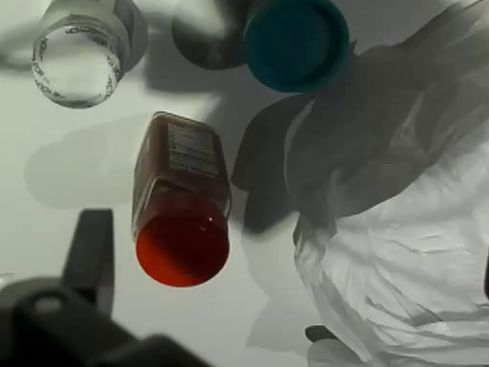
I want to know how far the red cap at (183, 222) is from the white bottle at (80, 45). Give it in metres. A rough figure will do.
~0.09 m

Find the true width of the red cap at (183, 222). Give it in metres. A rough figure will do.
~0.04 m

Need depth of the red cap at (183, 222) from the camera. Give it in metres. A rough figure will do.
~0.30 m

